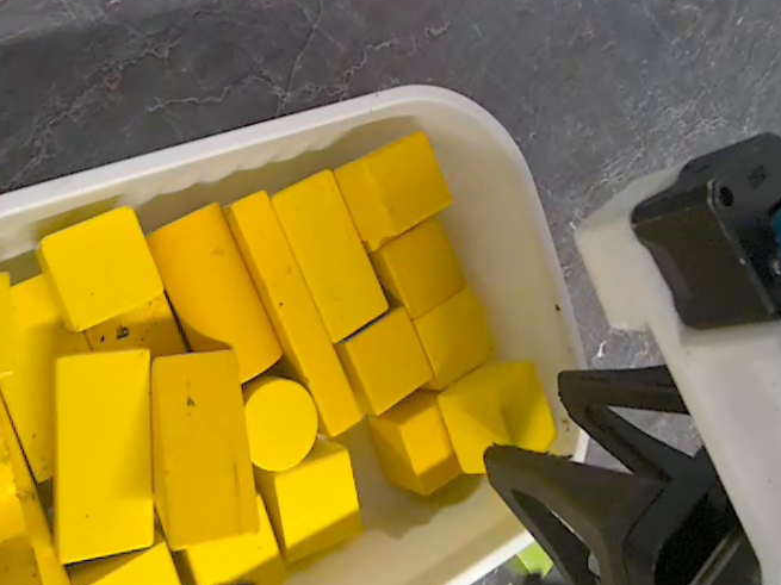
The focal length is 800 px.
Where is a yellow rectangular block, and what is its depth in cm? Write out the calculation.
Position in the image: (105, 511)
Edges: (57, 457), (150, 455)
Size in the image = √((150 - 57)² + (457 - 455)²) = 93 px
Actual size ≈ 2.9 cm
Distance from the camera = focal length × actual size / size in the image = 800 × 2.9 / 93 = 24.9 cm
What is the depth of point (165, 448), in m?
0.259
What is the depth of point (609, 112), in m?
0.425
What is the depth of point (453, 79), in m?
0.382
